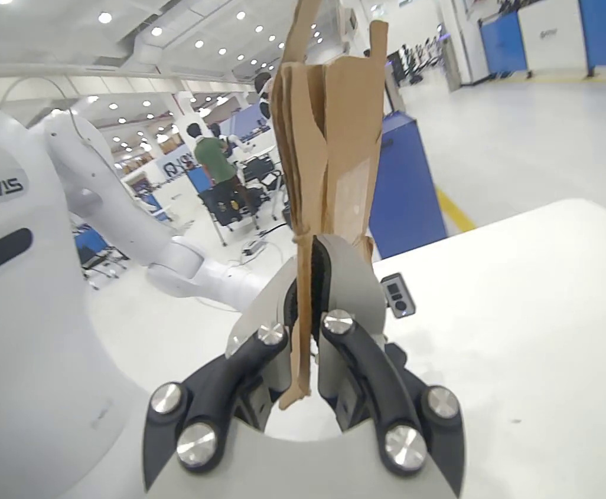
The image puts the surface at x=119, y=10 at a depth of 445 cm.
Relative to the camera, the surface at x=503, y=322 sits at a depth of 49 cm.
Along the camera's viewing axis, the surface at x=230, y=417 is 6 cm out.
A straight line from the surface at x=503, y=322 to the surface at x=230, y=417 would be 57 cm long.
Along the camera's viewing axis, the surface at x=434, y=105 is 505 cm out.
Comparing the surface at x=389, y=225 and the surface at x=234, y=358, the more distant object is the surface at x=389, y=225.
